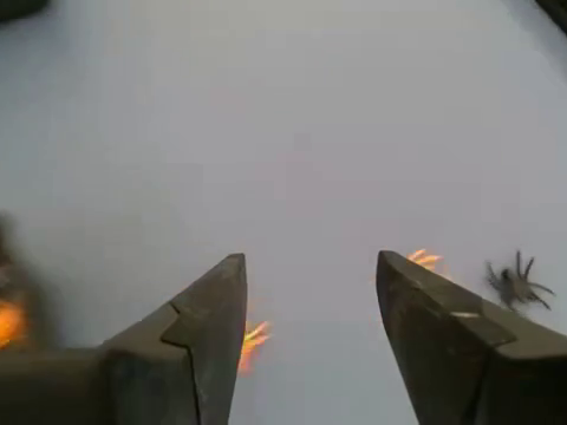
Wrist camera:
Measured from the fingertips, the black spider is 15.2cm away.
